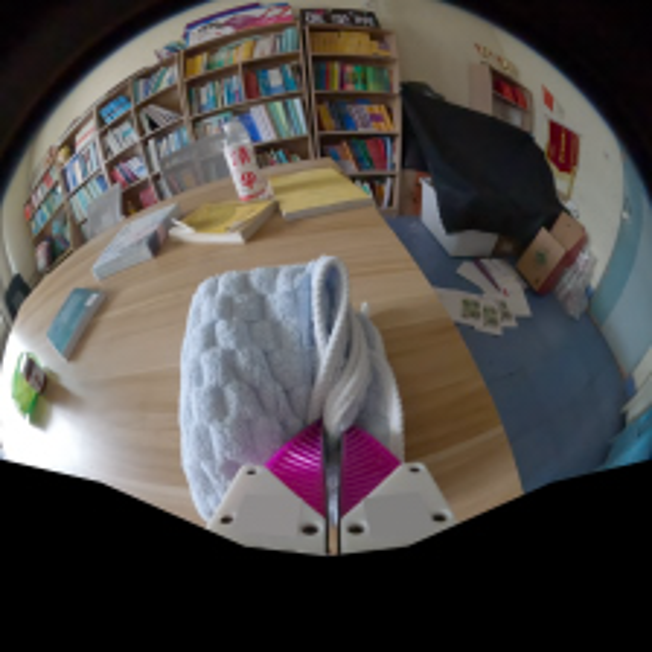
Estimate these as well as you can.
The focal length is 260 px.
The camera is 22 centimetres above the table.
